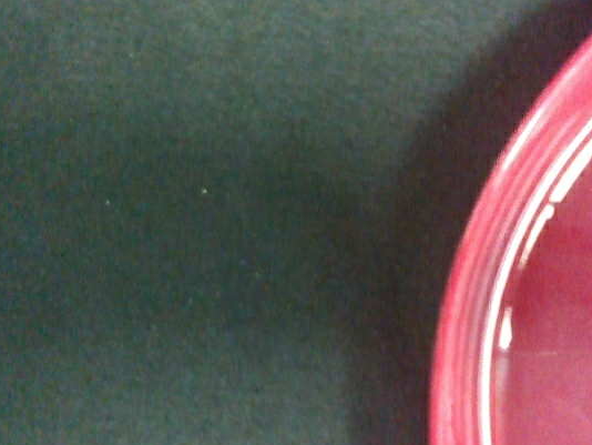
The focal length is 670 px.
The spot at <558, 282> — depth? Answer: Close to 5.2 inches.
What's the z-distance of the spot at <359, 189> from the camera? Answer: The depth is 5.3 inches.
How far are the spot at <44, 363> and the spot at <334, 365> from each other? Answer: My estimate is 2.3 inches.
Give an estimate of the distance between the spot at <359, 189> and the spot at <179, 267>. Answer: Straight line: 1.5 inches.
